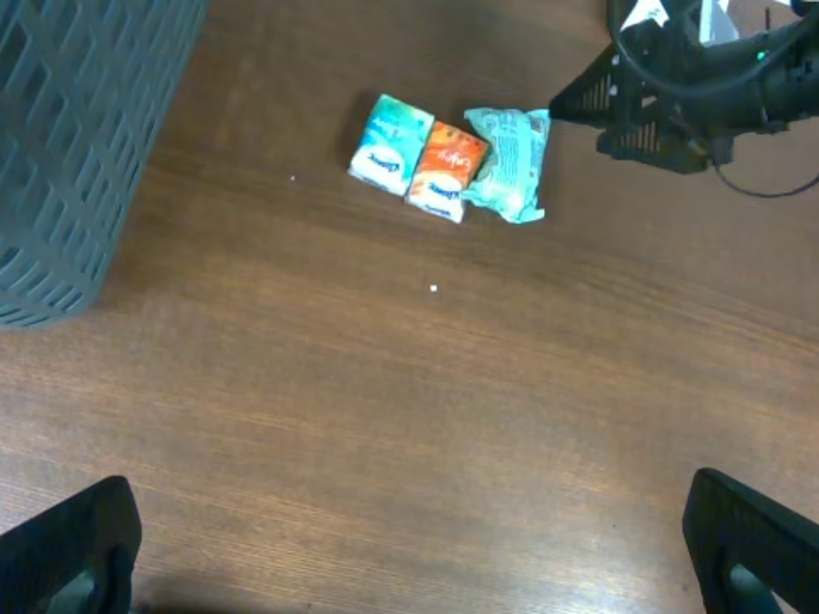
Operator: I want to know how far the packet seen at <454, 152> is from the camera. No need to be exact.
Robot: I'd estimate 47cm.
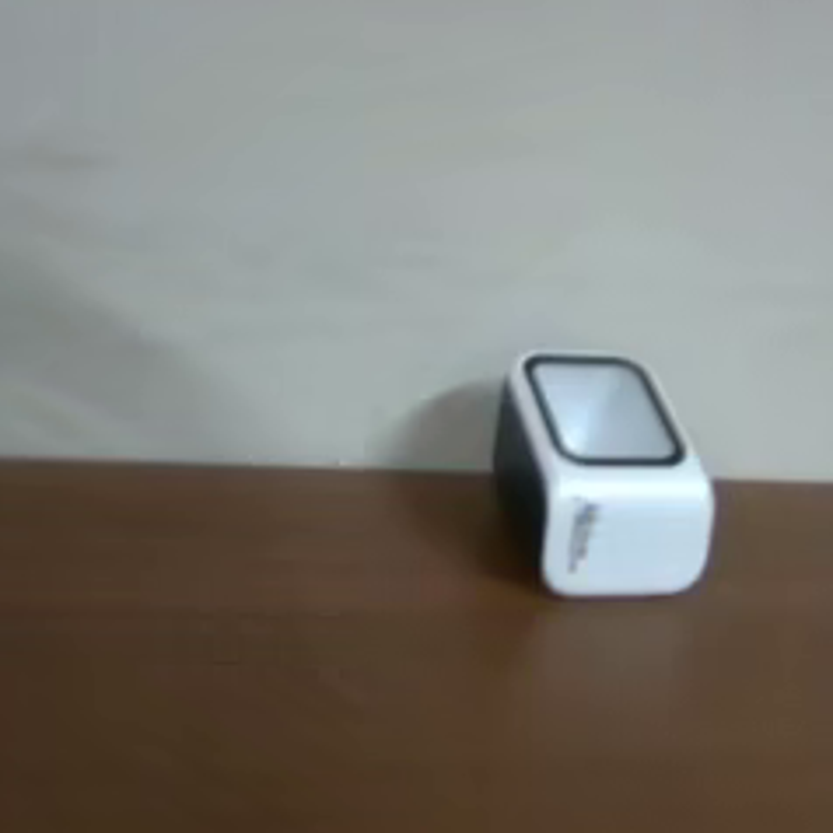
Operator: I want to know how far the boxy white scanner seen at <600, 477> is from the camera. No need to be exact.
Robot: I'd estimate 55cm.
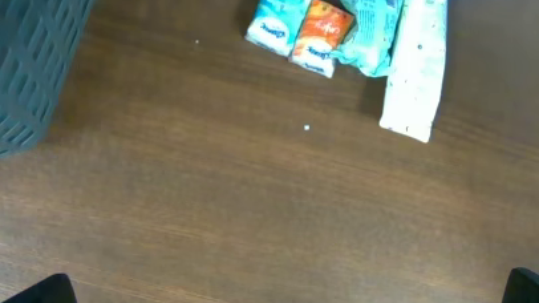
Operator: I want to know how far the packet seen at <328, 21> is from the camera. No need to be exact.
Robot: I'd estimate 47cm.
